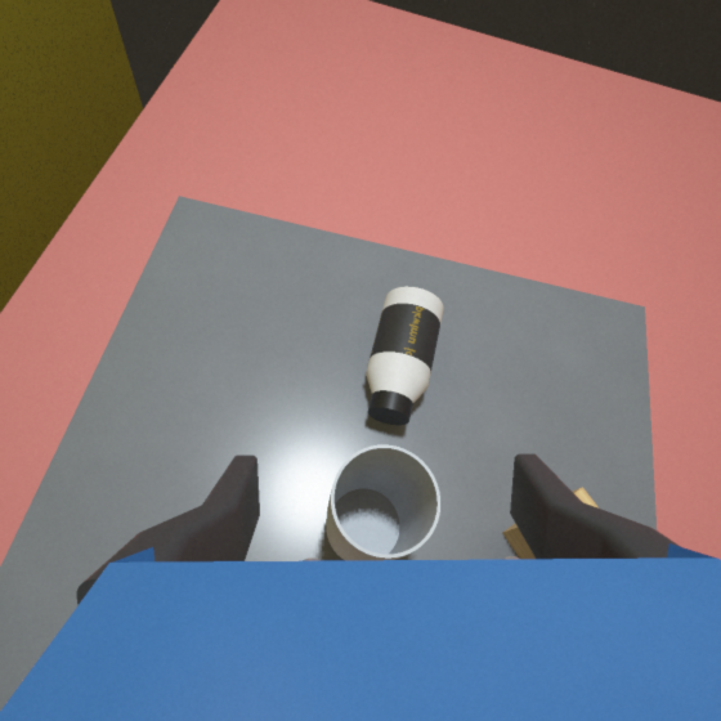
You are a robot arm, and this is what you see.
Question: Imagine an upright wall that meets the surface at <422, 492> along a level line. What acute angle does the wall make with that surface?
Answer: Roughly 1 deg.

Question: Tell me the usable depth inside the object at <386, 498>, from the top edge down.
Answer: Roughly 9 cm.

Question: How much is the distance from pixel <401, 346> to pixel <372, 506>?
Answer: Roughly 11 cm.

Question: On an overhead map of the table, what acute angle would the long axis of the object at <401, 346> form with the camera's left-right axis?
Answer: Roughly 76 deg.

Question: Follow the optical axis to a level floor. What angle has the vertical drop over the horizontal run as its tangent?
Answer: Roughly 64 deg.

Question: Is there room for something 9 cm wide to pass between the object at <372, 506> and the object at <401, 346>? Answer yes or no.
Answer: No.

